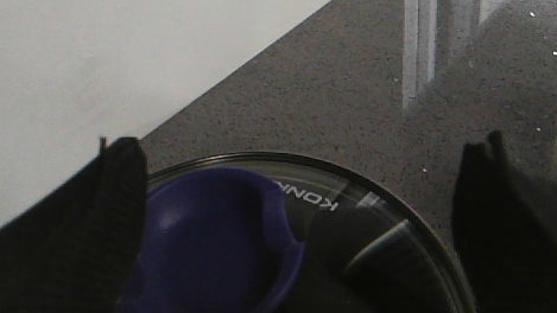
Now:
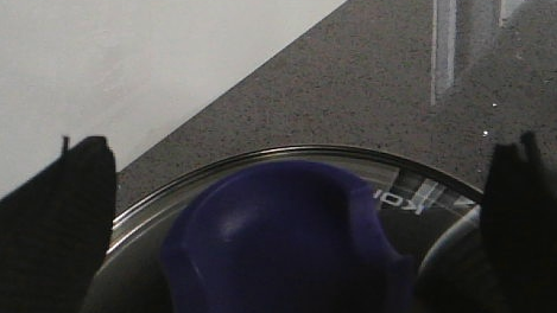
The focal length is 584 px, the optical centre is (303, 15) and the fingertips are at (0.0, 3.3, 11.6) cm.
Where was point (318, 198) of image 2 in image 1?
[241, 198]
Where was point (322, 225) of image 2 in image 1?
[241, 220]
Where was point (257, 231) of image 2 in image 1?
[188, 225]
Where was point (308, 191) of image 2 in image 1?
[232, 193]
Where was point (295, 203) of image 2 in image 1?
[222, 202]
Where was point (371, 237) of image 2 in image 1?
[277, 229]
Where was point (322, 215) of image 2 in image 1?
[242, 211]
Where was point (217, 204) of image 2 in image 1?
[161, 203]
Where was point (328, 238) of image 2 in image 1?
[244, 230]
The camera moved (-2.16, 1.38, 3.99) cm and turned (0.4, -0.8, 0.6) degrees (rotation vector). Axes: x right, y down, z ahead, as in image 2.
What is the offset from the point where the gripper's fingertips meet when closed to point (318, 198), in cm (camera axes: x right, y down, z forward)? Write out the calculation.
Same point in image 1: (241, 198)
Lens distortion: small
Without the rotation = (241, 198) rotated by (-0.4, 0.8, -0.6) degrees = (251, 203)
Parallax in x = 251 - 318 = -67 px
Pixels from centre = 251 - 303 = -52 px
Depth = (focal length * move right - pixels from centre * move ahead) / parallax = (584 * (-2.16) - (-52) * 3.99) / (-67) = (-1261.44 - (-207.48)) / (-67) = -1053.96 / (-67) = 15.7 cm
Right of the camera = (x - centre x) * depth / focal length = (318 - 303) * 15.7 / 584 = 0.4 cm
Down from the camera = (y - centre y) * depth / focal length = (198 - 15) * 15.7 / 584 = 4.9 cm
Offset = (right, down, depth) - fingertips = (0.4, 4.9, 15.7) - (0.0, 3.3, 11.6) = (0.4, 1.6, 4.1) cm
If I closed now, would that point be between the fingertips? no
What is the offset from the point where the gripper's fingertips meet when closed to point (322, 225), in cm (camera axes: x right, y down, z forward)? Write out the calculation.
Same point in image 1: (241, 220)
Lens distortion: small
Without the rotation = (241, 220) rotated by (-0.4, 0.8, -0.6) degrees = (251, 225)
Parallax in x = 251 - 322 = -71 px
Pixels from centre = 251 - 303 = -52 px
Depth = (focal length * move right - pixels from centre * move ahead) / parallax = (584 * (-2.16) - (-52) * 3.99) / (-71) = (-1261.44 - (-207.48)) / (-71) = -1053.96 / (-71) = 14.8 cm
Right of the camera = (x - centre x) * depth / focal length = (322 - 303) * 14.8 / 584 = 0.5 cm
Down from the camera = (y - centre y) * depth / focal length = (225 - 15) * 14.8 / 584 = 5.3 cm
Offset = (right, down, depth) - fingertips = (0.5, 5.3, 14.8) - (0.0, 3.3, 11.6) = (0.5, 2.0, 3.2) cm
If I closed now, would that point be between the fingertips? no
